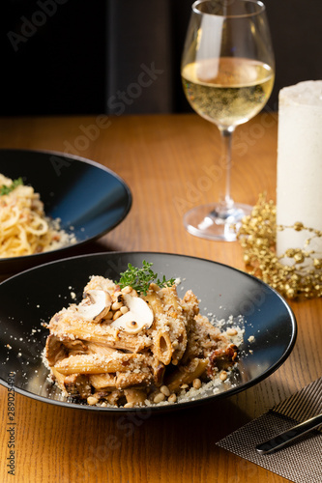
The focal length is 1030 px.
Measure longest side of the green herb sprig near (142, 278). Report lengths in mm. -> 42
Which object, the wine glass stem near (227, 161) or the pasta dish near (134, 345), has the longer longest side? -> pasta dish
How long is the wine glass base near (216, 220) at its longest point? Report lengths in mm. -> 72
